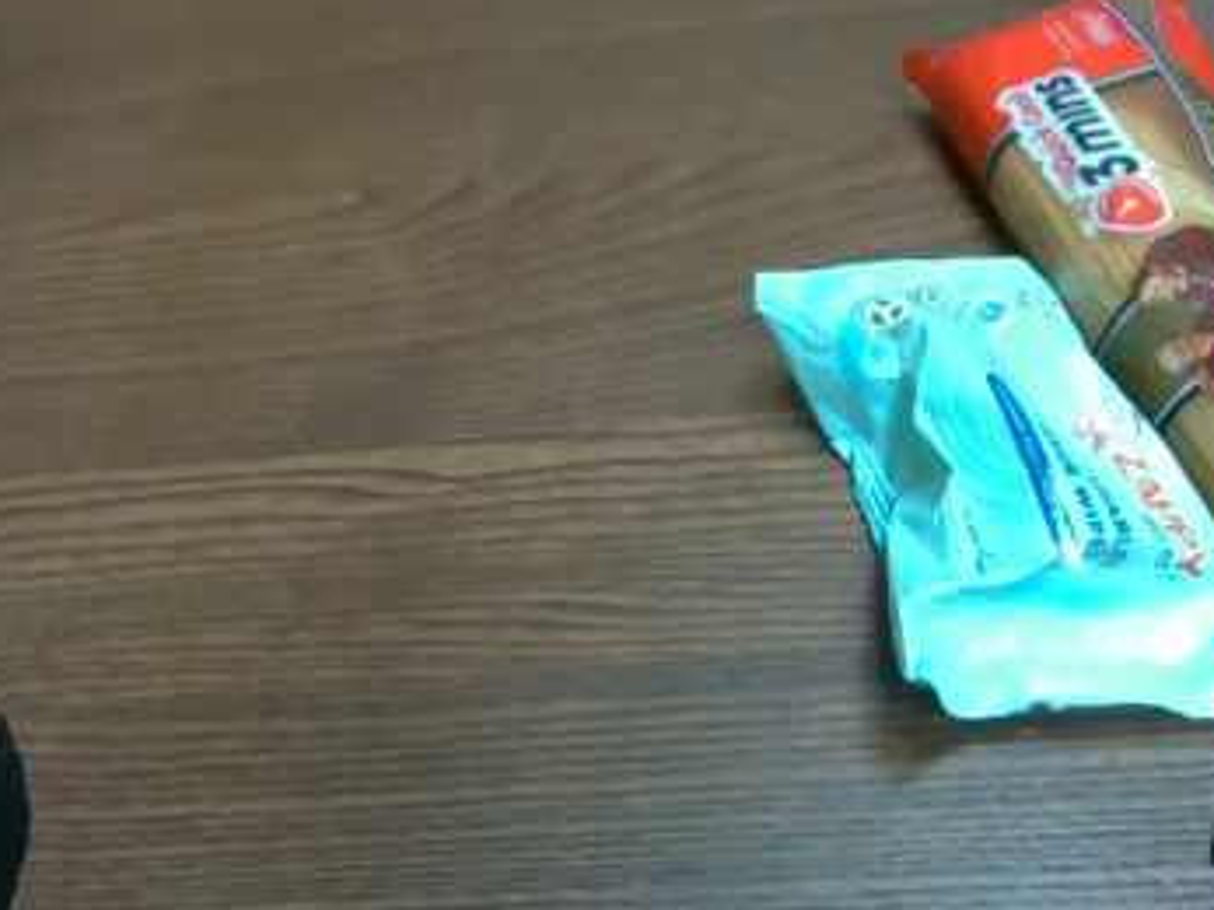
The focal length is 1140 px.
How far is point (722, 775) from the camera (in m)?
0.238
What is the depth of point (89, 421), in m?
0.332
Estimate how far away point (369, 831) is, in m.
0.237
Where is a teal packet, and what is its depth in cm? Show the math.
Pixel: (1072, 593)
Edge pixels: (882, 554), (1162, 443)
Apparent size = sqrt((1162 - 882)^2 + (554 - 443)^2) = 301 px
True size ≈ 6.7 cm
Distance = focal length * true size / apparent size = 1140 * 6.7 / 301 = 25.4 cm
